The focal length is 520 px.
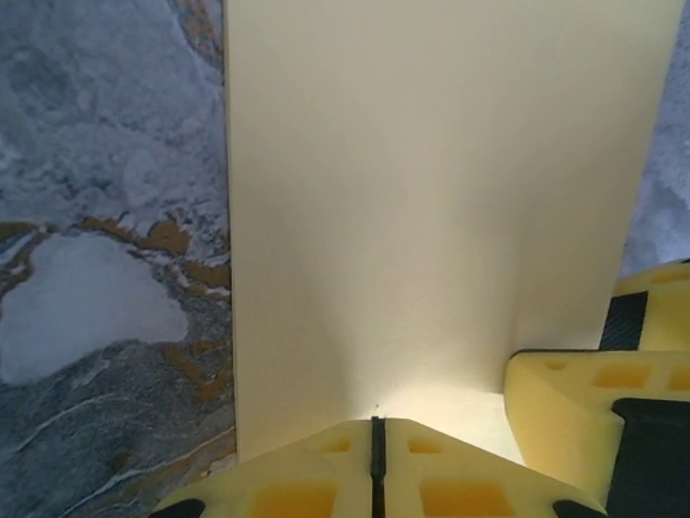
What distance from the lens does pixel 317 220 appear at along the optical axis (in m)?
0.08

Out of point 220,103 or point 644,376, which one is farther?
point 644,376

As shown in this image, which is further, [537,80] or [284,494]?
[537,80]

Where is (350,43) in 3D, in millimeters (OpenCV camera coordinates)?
(1, -30, 72)

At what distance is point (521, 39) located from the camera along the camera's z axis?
0.09m

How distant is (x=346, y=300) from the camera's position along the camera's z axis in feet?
0.29

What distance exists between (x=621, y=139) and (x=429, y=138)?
0.06 m

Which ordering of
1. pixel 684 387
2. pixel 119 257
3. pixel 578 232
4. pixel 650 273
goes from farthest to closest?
pixel 650 273
pixel 578 232
pixel 684 387
pixel 119 257

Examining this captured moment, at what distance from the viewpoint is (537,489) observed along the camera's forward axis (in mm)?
65

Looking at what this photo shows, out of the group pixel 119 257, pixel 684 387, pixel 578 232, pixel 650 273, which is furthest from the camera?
pixel 650 273

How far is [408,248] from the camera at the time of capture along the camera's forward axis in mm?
92

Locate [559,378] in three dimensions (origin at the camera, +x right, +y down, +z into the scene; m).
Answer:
(0.041, 0.023, 0.098)

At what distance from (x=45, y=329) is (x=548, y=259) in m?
0.10

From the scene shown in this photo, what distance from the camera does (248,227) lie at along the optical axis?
73 mm

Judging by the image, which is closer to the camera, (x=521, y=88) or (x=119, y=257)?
(x=119, y=257)

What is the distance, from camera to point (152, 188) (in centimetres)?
6.4

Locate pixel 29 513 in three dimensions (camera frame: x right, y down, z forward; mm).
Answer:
(-41, 33, 69)

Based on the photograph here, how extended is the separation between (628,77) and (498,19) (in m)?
0.04

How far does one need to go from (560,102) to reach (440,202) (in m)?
0.03

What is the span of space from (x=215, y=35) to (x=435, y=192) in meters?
0.04

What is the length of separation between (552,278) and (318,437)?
67 mm

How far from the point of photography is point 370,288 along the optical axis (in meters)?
0.09

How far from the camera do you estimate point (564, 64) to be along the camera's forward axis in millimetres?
97
